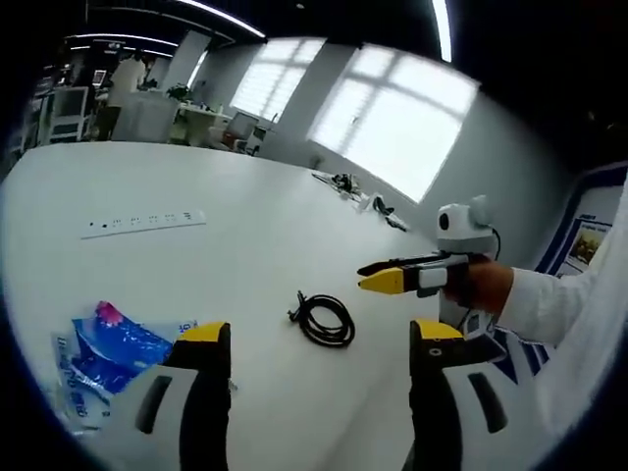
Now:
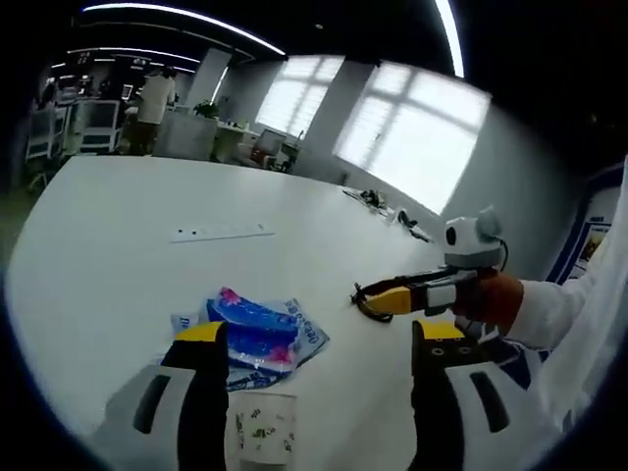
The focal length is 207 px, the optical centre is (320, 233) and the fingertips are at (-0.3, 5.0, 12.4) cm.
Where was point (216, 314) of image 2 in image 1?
[83, 339]
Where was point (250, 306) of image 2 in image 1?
[133, 329]
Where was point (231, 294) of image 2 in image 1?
[111, 311]
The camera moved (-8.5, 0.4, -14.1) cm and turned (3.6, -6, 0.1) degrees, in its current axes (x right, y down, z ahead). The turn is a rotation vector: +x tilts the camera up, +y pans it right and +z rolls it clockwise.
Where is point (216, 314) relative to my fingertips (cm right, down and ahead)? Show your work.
In image 1: (83, 339)
Lens distortion: too large to triangulate
Depth by eye ≈ 22.6 cm
Right of the camera ≈ -13.2 cm
Down from the camera ≈ 10.3 cm
From the fingertips = (right, down, depth) - fingertips = (-13.2, 10.3, 22.6) - (-0.3, 5.0, 12.4) = (-12.9, 5.3, 10.2) cm
Between the fingers? no
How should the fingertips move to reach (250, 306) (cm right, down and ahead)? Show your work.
In image 1: (133, 329)
Lens distortion: too large to triangulate
Depth by eye ≈ 29.4 cm
Right of the camera ≈ -10.7 cm
Down from the camera ≈ 11.3 cm
From the fingertips = (right, down, depth) - fingertips = (-10.7, 11.3, 29.4) - (-0.3, 5.0, 12.4) = (-10.4, 6.3, 17.0) cm
Between the fingers? no
